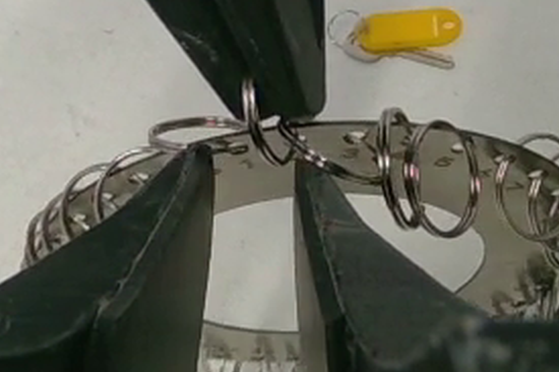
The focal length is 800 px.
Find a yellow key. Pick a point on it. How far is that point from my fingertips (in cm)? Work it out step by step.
Where the fingertips would meet: pixel (249, 172), depth ≈ 14.9 cm
Yellow key: pixel (395, 31), depth ≈ 37.3 cm
Forward = object depth − fingertip depth = 37.3 − 14.9 = 22.4 cm
Right of the fingertips ≈ 6.0 cm
Down from the fingertips ≈ -4.0 cm
Total distance = √(forward² + right² + down²) = √(22.4² + 6.0² + (-4.0)²) = 23.5 cm
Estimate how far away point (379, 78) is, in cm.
36.6
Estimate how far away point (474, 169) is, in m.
0.164
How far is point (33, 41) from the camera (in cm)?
44.2
